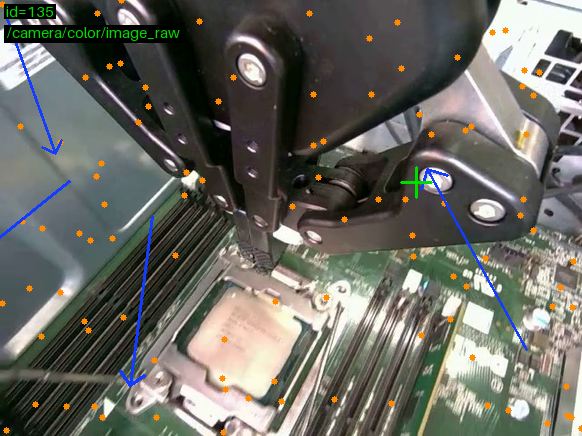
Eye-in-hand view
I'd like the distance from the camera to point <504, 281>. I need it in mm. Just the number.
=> 191
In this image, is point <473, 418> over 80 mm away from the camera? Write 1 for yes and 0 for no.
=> 1
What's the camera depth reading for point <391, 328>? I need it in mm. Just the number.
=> 175
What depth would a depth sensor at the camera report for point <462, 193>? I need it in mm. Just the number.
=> 69
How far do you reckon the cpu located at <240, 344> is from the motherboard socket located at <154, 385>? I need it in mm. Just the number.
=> 42
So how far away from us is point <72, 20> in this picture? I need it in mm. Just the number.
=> 77
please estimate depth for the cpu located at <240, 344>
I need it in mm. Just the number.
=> 166
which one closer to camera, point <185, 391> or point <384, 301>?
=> point <185, 391>
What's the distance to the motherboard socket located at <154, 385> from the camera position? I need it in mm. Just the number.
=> 160
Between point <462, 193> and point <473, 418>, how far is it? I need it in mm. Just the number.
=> 135
